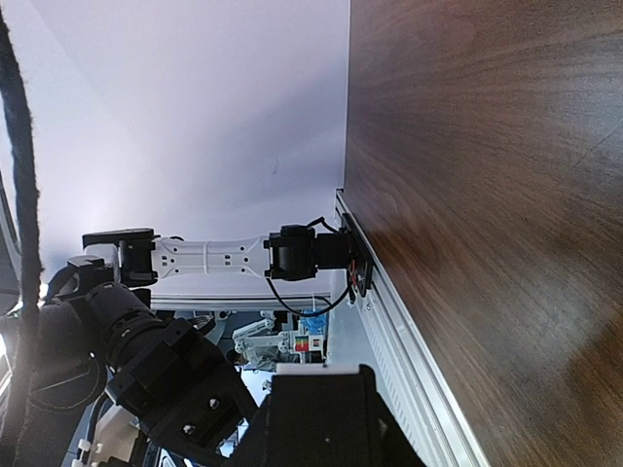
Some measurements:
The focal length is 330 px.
**Question:** what is distance of point (277,40) to the camera
**Answer:** 58 centimetres.

**Question:** Could you check which is nearer to the camera, point (463,426) or point (547,388)?
**Answer:** Point (547,388).

**Question:** At what distance from the camera does point (289,177) appear?
**Answer:** 71 centimetres.

**Question:** How far back from the lens is point (384,36)?
**Answer:** 36 centimetres.

**Question:** Work out how far point (173,431) is from the camera's viewpoint.
**Answer:** 14 centimetres.

